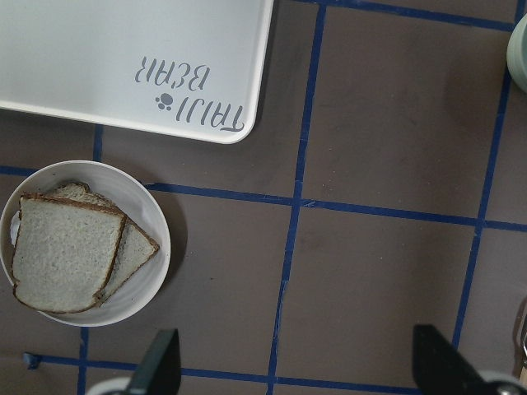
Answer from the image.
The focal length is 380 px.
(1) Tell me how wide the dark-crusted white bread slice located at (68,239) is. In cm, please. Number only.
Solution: 10.7
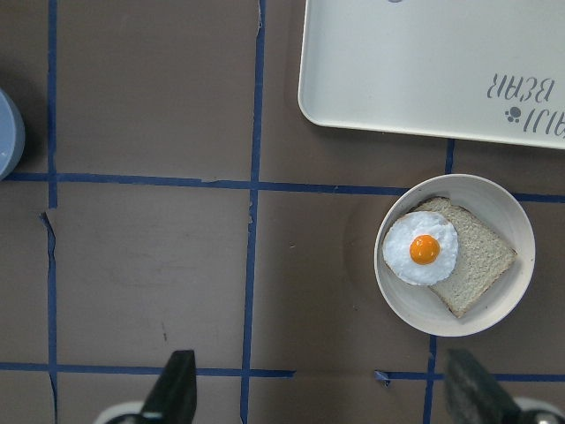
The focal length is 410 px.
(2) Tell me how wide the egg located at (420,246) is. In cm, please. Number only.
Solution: 9.1
